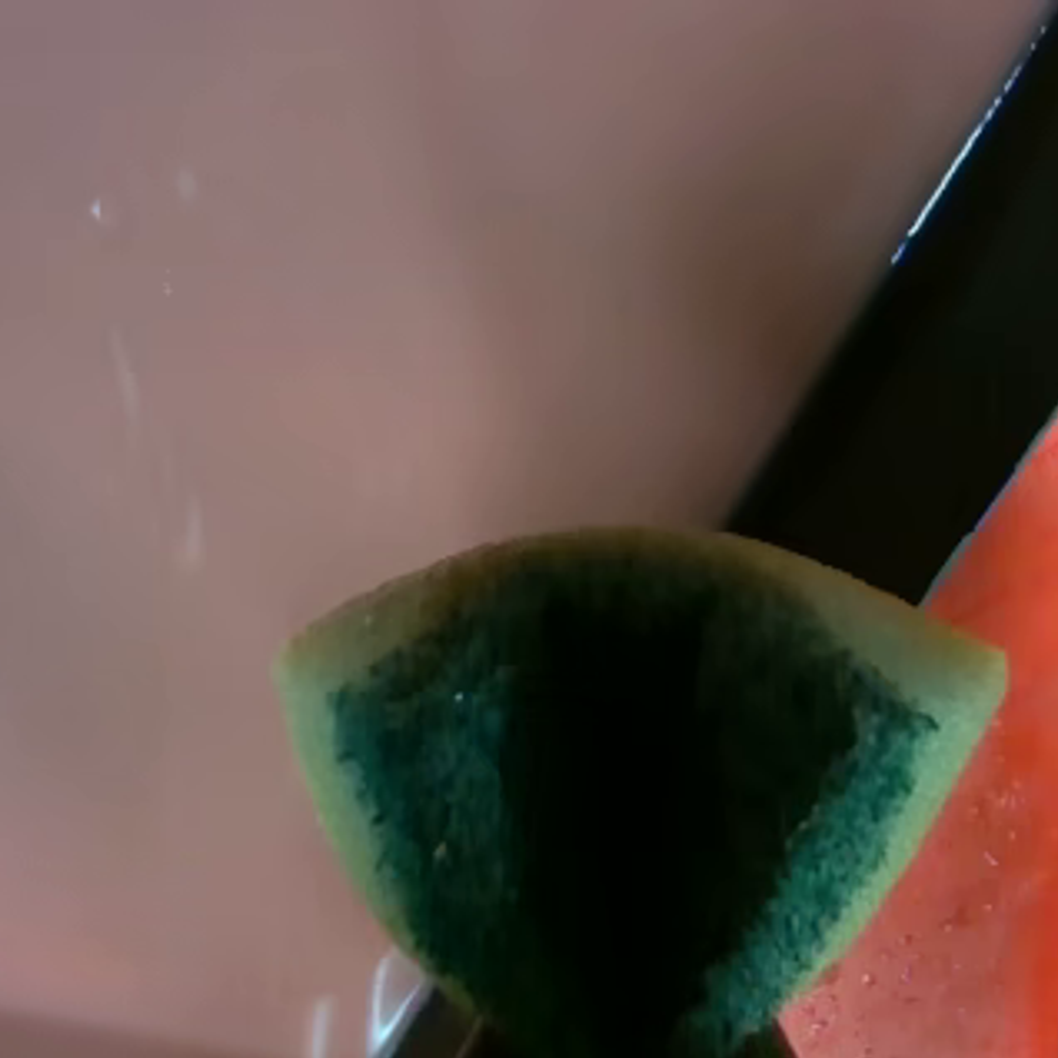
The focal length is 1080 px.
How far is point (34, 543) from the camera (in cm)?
14.0
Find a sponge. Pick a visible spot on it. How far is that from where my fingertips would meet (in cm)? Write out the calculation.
Where the fingertips would meet: at (623, 984), depth ~ 9.5 cm
Sponge: at (637, 730), depth ~ 7.5 cm
Forward = object depth - fingertip depth = 7.5 - 9.5 = -2.0 cm
Right of the fingertips ~ 0.1 cm
Down from the fingertips ~ -2.5 cm
Straight-line distance = sqrt(forward**2 + right**2 + down**2) = sqrt((-2.0)**2 + 0.1**2 + (-2.5)**2) = 3.2 cm
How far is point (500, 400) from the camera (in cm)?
14.7
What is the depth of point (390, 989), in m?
0.190
